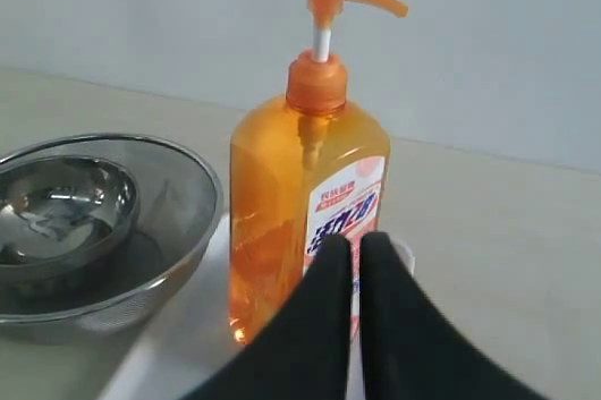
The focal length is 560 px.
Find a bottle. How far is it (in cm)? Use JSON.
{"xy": [309, 155], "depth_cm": 31.8}
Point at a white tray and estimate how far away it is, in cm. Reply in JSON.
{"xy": [185, 343], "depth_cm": 44.0}
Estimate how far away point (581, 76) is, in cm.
63.9
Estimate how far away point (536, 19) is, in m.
0.617
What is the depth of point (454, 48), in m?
0.655
